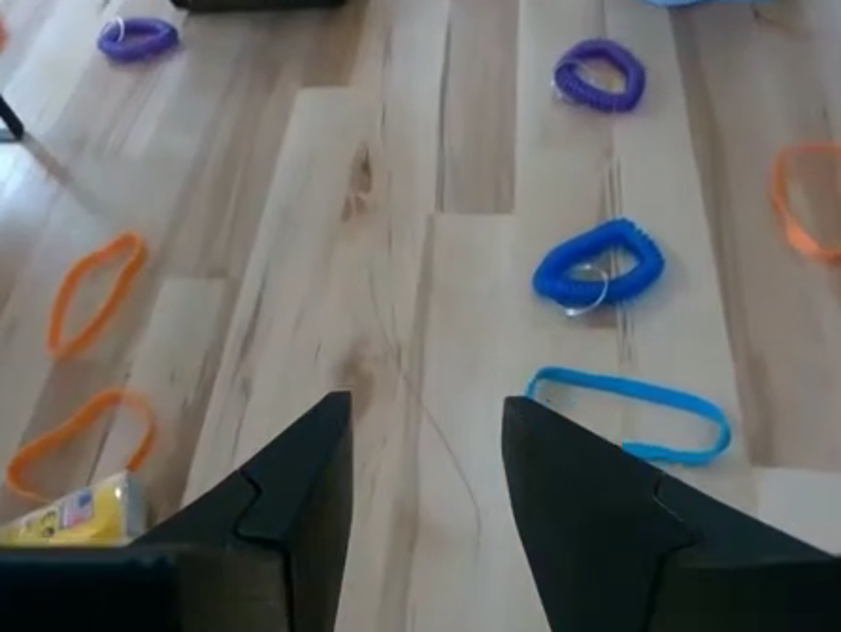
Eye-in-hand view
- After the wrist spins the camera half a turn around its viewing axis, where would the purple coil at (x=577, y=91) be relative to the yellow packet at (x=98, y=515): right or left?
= left
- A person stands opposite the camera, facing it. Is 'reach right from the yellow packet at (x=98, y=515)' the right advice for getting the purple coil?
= no
